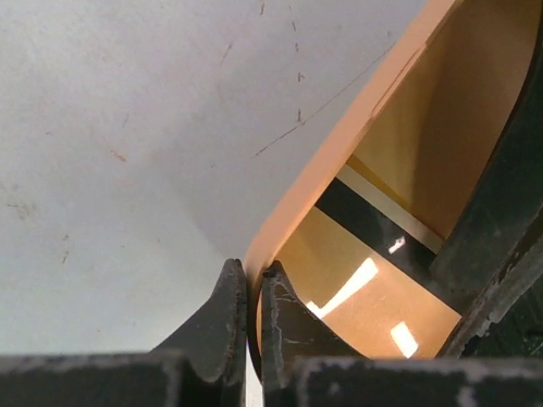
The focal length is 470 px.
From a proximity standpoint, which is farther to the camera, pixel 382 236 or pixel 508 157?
pixel 382 236

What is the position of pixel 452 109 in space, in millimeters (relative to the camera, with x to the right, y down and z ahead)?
(62, -33, 164)

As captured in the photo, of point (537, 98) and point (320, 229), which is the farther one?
point (320, 229)

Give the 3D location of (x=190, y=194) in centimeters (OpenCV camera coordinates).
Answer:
(-3.8, -0.4, 22.0)

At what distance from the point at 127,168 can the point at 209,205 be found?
43mm

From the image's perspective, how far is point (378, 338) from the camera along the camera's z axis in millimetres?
172

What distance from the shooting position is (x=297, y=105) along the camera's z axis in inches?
8.92

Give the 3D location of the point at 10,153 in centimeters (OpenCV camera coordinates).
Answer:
(-12.7, -2.4, 22.3)

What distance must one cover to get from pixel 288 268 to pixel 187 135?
0.310 ft

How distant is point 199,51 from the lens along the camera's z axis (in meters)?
0.23

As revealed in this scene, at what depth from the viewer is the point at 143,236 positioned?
21.7 cm

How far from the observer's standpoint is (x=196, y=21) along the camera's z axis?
9.19 inches

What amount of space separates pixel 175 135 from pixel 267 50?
0.06 meters

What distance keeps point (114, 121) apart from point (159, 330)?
0.334 ft

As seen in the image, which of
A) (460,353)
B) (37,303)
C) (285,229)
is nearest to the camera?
(460,353)

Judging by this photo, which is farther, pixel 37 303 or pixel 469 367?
pixel 37 303

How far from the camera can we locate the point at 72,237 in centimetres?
21.7

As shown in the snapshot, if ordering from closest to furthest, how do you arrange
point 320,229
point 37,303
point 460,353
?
point 460,353
point 320,229
point 37,303

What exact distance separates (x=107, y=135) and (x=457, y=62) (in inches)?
6.17

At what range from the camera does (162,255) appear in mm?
215

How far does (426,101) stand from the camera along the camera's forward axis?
0.16 m

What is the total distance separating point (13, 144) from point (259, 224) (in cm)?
12.6

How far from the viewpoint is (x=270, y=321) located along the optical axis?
9.4 cm
